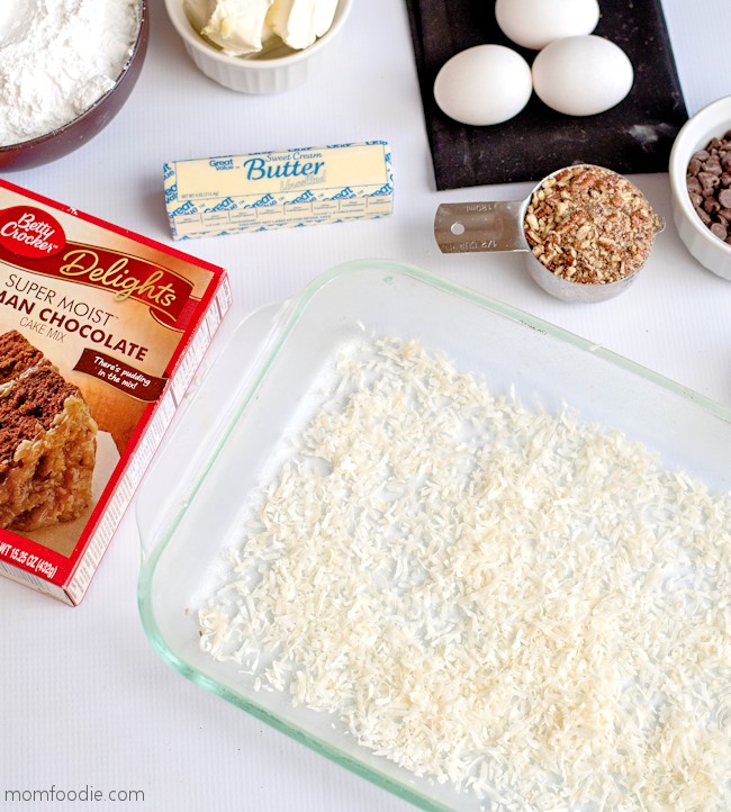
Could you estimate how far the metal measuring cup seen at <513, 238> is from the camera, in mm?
Close to 826 mm.

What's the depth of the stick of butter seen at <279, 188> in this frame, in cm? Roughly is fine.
Approximately 83 cm.

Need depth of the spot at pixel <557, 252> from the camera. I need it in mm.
About 819 mm.

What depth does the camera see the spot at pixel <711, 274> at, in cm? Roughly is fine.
86 cm.

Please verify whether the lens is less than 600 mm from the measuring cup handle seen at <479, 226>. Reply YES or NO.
NO

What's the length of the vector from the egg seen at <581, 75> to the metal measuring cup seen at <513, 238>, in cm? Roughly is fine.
Estimated: 10 cm.

